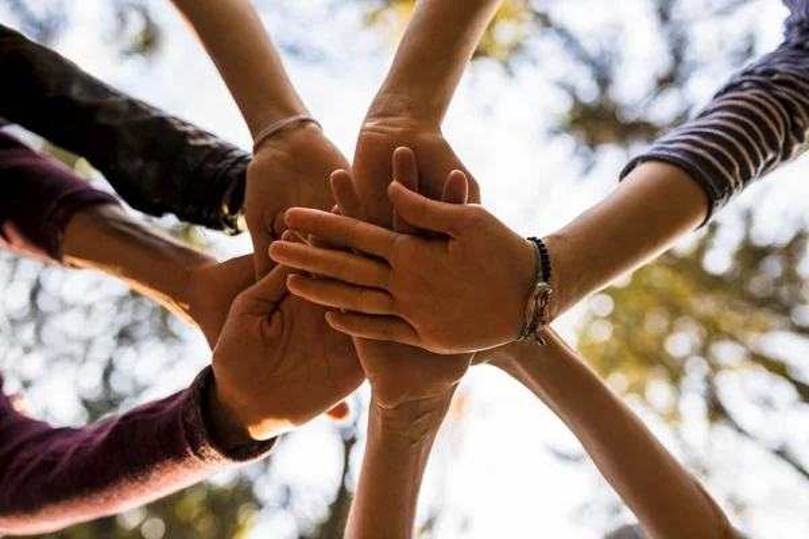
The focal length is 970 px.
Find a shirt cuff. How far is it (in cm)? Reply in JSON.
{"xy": [689, 170], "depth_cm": 70.5}
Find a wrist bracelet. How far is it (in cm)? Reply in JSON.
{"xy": [538, 297], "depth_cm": 66.4}
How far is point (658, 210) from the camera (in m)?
0.70
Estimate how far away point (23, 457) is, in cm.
87.0
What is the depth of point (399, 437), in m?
0.74
